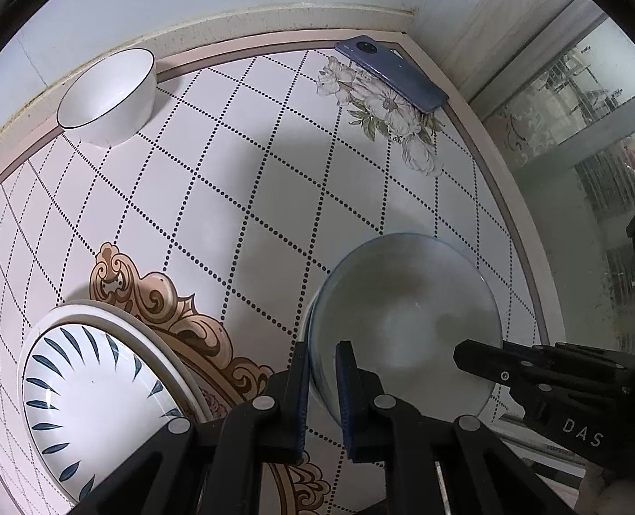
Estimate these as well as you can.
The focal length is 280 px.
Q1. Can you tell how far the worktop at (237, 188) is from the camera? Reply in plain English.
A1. Close to 218 mm.

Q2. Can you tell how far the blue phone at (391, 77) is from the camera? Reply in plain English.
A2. Close to 280 mm.

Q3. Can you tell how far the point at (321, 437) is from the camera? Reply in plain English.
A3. Close to 184 mm.

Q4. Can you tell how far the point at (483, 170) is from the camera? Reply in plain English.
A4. Close to 279 mm.

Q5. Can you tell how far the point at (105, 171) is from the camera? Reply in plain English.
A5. Close to 199 mm.

